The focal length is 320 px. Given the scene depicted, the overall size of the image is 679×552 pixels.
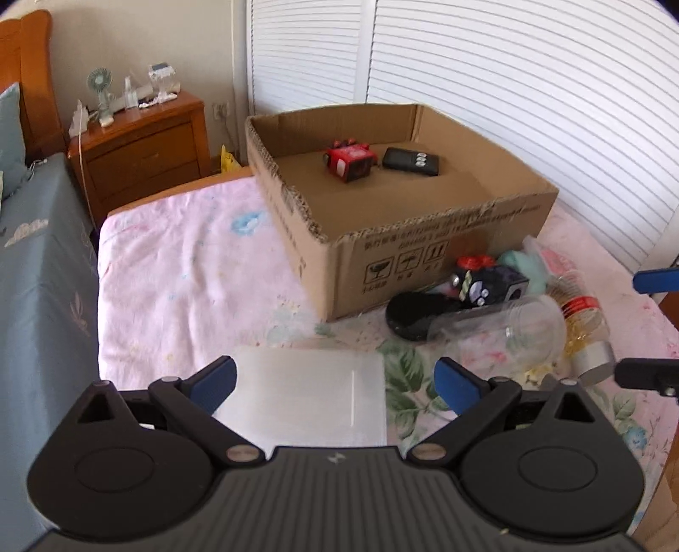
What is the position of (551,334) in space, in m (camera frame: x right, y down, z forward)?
(0.141, 0.032, 0.169)

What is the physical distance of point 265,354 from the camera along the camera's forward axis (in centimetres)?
20.3

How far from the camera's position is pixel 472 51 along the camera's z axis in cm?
44.1

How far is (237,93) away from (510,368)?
1.506 meters

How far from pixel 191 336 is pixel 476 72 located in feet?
2.092

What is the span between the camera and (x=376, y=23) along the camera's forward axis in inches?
21.94

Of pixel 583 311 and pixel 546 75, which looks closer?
pixel 583 311

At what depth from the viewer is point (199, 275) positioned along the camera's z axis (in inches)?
9.71

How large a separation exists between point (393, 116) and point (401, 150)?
0.062m

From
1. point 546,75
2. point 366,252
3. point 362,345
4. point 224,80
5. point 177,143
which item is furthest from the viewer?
point 224,80

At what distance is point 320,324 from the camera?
0.725 feet

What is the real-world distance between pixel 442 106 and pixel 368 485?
70.4 cm

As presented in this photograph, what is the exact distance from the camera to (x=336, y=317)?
0.717 feet

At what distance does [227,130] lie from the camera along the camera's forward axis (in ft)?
4.349

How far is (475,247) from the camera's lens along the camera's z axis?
236 millimetres

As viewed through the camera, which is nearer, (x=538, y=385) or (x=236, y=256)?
(x=538, y=385)

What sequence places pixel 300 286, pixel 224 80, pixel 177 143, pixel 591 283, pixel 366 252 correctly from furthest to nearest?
pixel 224 80 → pixel 177 143 → pixel 591 283 → pixel 300 286 → pixel 366 252

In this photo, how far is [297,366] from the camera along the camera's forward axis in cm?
19.9

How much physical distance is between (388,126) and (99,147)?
2.796 feet

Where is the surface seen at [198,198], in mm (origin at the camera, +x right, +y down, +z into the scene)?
(-154, -99, 321)

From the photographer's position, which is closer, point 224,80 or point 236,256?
point 236,256

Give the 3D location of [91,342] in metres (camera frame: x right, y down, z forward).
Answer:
(-0.457, 0.106, 0.454)

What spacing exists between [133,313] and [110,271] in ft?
0.207
